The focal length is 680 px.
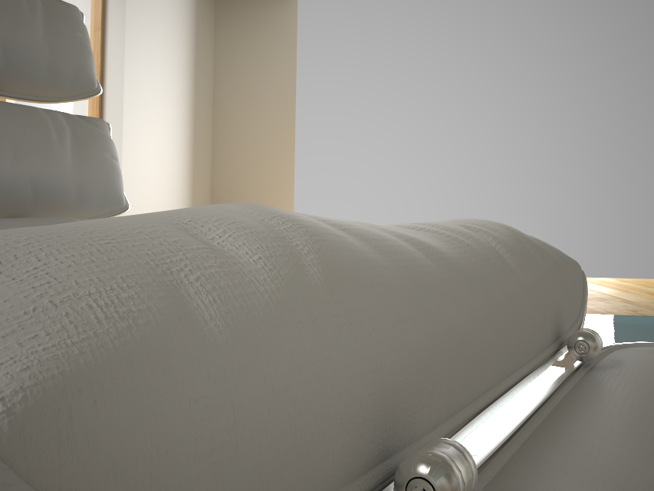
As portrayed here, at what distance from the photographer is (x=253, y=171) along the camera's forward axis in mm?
5960

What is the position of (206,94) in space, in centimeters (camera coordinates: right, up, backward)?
(-103, 129, -575)

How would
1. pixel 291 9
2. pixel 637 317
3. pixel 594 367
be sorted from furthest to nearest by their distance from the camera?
pixel 291 9 → pixel 637 317 → pixel 594 367

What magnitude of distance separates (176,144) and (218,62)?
1.36 metres

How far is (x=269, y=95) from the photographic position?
5.93 m

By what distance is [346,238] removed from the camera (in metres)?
0.24

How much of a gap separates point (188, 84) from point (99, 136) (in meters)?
4.62

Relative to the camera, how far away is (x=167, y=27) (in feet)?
15.2

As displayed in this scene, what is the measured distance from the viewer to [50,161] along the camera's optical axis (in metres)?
0.71

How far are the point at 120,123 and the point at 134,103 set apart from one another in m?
0.24

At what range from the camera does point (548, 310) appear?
44 centimetres

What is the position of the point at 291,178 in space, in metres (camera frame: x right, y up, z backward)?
(-0.31, 0.59, -5.94)

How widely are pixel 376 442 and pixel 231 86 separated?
6.00 m

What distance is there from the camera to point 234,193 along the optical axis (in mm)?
5979

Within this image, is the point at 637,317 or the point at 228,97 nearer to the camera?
the point at 637,317

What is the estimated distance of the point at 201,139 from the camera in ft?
18.4

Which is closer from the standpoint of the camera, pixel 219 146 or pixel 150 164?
pixel 150 164

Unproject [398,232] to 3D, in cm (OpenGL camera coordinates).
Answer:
(3, 1, -31)

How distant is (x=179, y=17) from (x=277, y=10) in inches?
50.1

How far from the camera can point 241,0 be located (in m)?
5.93

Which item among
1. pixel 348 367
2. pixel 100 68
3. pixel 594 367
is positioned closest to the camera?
pixel 348 367

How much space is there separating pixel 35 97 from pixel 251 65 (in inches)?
210

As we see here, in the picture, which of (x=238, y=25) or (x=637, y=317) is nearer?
(x=637, y=317)
